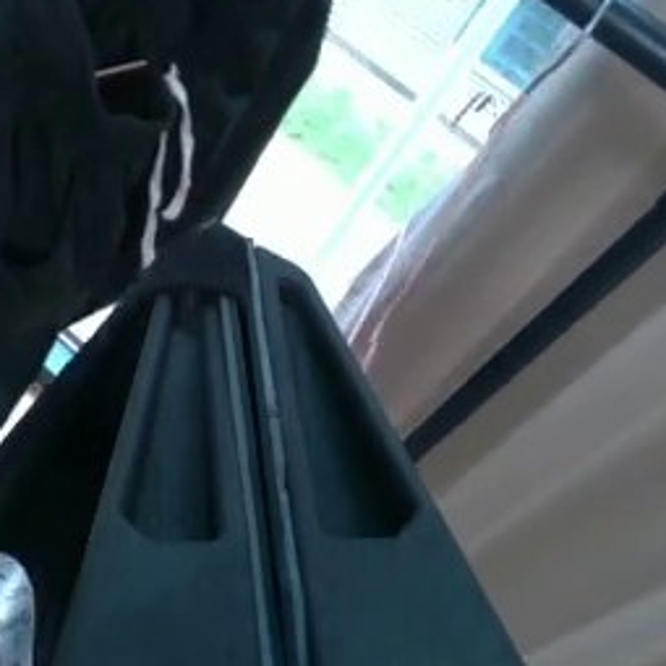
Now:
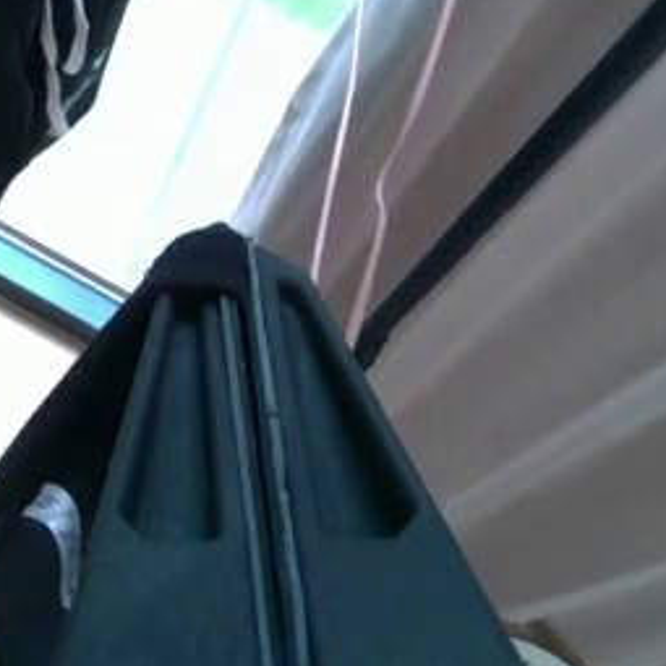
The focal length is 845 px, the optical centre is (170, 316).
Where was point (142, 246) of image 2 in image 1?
hidden
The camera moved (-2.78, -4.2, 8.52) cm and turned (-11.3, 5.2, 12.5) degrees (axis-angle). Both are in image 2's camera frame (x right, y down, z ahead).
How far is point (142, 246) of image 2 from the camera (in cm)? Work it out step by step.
In image 1: hidden, so can't triangulate
Depth by eye ≈ 139.4 cm
